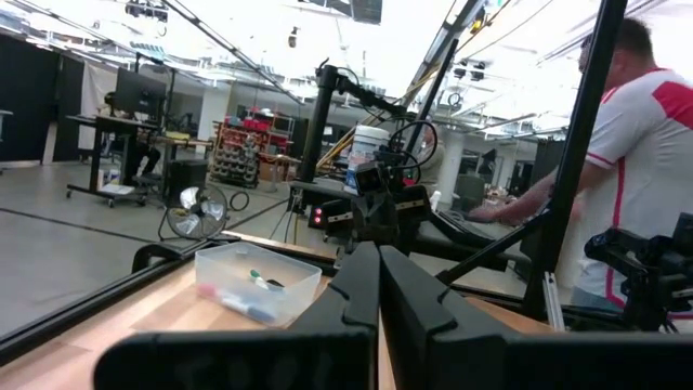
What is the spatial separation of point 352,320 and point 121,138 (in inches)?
174.08

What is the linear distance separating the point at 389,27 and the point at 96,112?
334.1 centimetres

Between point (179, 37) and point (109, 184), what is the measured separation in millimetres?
2231

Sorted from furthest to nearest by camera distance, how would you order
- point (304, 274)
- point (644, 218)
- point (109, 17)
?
point (109, 17) > point (644, 218) > point (304, 274)

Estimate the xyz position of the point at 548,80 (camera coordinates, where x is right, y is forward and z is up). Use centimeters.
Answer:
(230.2, 402.7, 136.0)

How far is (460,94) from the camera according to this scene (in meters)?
4.27

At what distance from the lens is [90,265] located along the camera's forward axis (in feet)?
6.35

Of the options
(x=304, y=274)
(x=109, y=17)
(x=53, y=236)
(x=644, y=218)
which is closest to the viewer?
(x=304, y=274)

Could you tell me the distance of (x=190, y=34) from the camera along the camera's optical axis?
4.43 meters

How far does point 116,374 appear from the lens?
36 millimetres

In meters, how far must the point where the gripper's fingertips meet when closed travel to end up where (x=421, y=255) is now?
0.67

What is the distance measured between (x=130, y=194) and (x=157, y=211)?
0.45 metres

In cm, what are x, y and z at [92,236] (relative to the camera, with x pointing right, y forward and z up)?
(-168.6, 227.8, -25.3)

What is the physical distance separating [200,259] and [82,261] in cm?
194.7

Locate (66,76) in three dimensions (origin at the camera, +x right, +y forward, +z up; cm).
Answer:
(-286.3, 350.9, 123.2)

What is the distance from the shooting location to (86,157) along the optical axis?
3780mm

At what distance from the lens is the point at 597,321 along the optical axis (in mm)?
740

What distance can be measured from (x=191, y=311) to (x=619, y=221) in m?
0.94

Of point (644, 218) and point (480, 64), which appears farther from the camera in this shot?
point (480, 64)

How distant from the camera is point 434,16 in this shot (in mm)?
3990

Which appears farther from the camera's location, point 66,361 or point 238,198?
point 238,198

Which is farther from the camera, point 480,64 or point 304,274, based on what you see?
point 480,64

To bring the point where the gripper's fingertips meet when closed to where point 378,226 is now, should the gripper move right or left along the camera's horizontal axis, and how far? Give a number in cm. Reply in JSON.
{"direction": "right", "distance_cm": 3.1}

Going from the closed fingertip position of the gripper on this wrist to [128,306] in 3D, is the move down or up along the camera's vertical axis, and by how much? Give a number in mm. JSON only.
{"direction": "down", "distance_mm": 113}

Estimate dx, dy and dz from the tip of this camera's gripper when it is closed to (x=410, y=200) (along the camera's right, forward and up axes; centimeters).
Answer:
(9.1, 46.8, 1.5)

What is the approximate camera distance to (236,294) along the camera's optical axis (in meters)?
0.47

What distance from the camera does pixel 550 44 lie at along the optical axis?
3866mm
